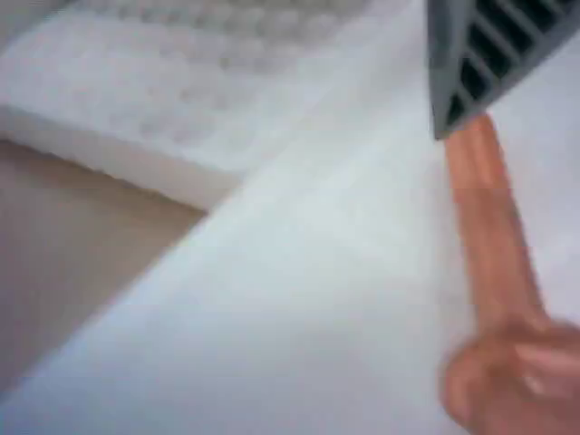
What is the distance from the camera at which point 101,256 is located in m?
0.14

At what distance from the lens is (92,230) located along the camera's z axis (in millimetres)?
140

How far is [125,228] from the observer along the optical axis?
0.464 feet

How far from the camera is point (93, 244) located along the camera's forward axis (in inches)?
5.60

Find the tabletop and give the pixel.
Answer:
(63, 273)

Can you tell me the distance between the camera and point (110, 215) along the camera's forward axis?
0.453 ft

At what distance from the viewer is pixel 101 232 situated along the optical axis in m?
0.14

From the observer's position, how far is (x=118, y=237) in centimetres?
14.2
